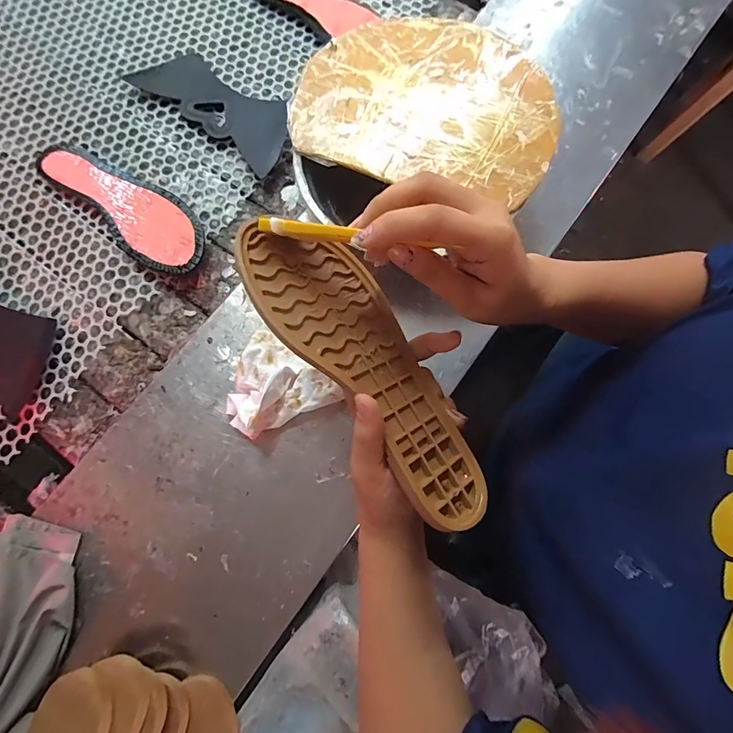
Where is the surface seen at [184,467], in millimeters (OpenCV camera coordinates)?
(-165, 92, 367)

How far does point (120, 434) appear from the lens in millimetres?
374

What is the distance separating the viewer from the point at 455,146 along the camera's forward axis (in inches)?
14.36

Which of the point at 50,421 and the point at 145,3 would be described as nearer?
the point at 50,421

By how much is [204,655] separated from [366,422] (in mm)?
262

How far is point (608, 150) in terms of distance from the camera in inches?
17.62

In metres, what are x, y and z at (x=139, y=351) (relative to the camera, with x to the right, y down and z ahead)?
(-0.236, -0.015, 0.421)

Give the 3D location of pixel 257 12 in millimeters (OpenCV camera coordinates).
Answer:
(-137, -447, 511)

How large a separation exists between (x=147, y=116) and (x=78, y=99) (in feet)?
0.291

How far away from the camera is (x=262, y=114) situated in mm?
482

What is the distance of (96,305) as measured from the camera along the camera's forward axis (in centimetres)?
41.9

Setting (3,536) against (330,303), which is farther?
(3,536)

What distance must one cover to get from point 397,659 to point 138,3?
0.772 meters

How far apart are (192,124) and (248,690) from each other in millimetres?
572

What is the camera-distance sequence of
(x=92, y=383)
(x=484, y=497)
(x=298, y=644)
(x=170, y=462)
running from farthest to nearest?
(x=92, y=383) → (x=170, y=462) → (x=298, y=644) → (x=484, y=497)

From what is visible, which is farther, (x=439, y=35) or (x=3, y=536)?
(x=439, y=35)

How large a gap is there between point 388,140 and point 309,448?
29.2 centimetres

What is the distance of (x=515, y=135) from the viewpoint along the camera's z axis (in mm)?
364

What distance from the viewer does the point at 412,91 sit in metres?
0.380

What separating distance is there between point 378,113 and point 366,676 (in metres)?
0.460

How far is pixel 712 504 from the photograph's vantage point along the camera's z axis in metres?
0.191

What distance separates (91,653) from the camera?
331mm

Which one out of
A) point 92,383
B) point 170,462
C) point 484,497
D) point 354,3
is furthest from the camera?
point 354,3
